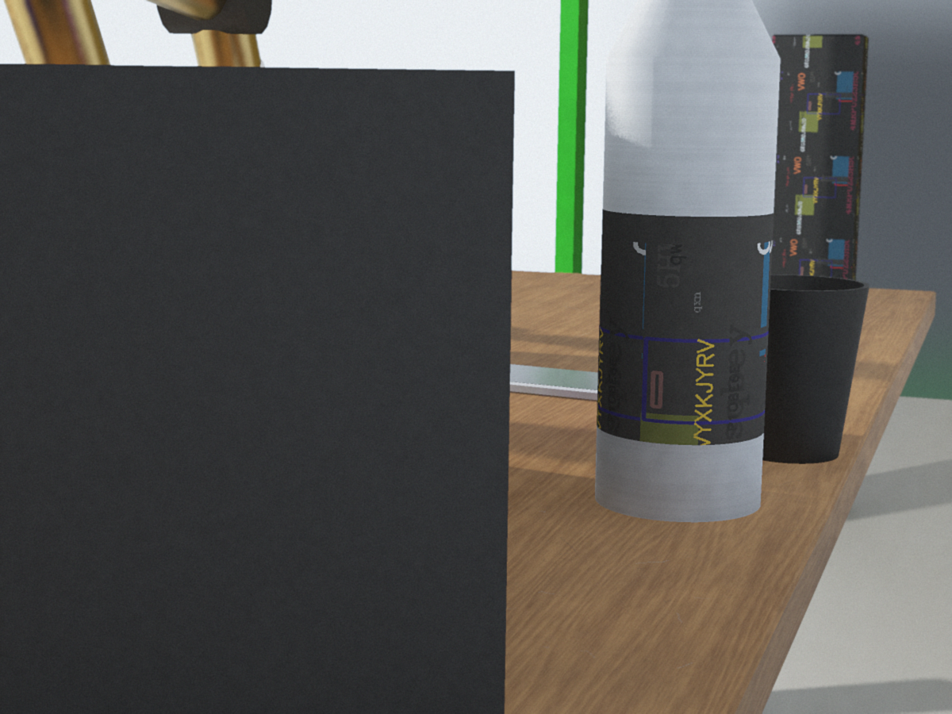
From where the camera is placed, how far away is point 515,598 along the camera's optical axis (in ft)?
2.180

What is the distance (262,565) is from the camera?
0.527 meters

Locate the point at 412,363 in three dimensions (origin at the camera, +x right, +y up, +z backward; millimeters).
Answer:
(-21, -2, -517)

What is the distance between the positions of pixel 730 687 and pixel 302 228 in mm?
228

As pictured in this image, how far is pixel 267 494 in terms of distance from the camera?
523 millimetres

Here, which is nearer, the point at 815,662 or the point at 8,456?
the point at 8,456

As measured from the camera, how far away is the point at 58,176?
19.84 inches

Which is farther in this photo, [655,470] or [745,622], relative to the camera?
[655,470]

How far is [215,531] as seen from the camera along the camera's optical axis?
525 millimetres

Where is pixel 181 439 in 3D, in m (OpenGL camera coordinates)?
(-0.099, -0.028, -0.519)

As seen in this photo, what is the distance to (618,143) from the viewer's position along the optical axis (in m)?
0.780

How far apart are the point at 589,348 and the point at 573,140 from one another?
1794 mm

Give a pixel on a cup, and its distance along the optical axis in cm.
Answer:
[810, 365], 90.1 cm

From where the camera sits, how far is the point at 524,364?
1.250 metres

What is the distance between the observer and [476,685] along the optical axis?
0.536 metres

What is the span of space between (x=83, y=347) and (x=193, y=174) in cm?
6.8

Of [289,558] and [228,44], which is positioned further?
[228,44]

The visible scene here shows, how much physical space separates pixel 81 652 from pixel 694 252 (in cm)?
37.1
